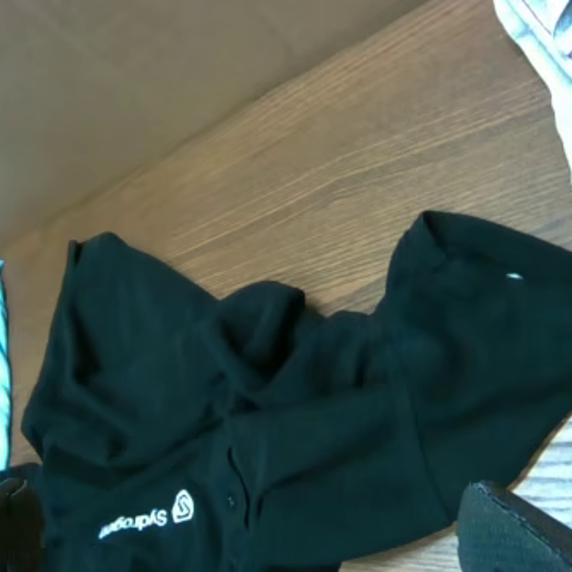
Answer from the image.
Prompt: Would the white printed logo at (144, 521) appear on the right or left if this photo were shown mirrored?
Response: right

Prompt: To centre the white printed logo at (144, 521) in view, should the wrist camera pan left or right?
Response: left

